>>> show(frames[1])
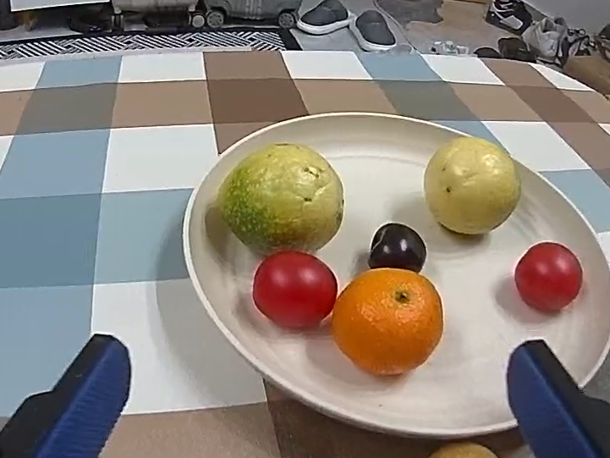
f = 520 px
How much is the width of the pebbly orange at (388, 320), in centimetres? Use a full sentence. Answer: The pebbly orange at (388, 320) measures 3.9 cm across.
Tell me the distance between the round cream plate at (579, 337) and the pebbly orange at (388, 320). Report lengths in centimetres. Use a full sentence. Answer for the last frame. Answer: From the round cream plate at (579, 337) to the pebbly orange at (388, 320) it is 9.8 cm.
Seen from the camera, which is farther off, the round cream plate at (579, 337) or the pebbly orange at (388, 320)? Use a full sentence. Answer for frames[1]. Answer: Of the round cream plate at (579, 337) and the pebbly orange at (388, 320), the camera is farther from the round cream plate.
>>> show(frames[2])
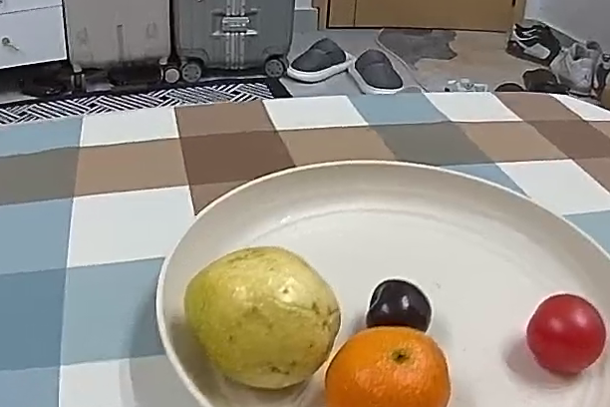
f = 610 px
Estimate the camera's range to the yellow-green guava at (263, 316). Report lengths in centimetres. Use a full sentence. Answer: The estimated depth of the yellow-green guava at (263, 316) from the camera is 19.1 cm.
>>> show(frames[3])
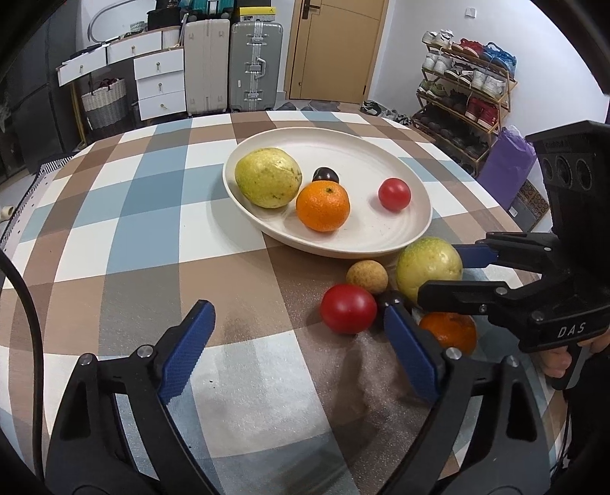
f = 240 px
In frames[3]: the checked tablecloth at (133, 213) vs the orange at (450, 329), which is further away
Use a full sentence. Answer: Of the checked tablecloth at (133, 213) and the orange at (450, 329), the more distant from the viewpoint is the checked tablecloth.
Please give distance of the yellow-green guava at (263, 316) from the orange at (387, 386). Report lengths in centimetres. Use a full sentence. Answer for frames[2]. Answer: As the crow flies, the yellow-green guava at (263, 316) to the orange at (387, 386) is 4.4 cm.
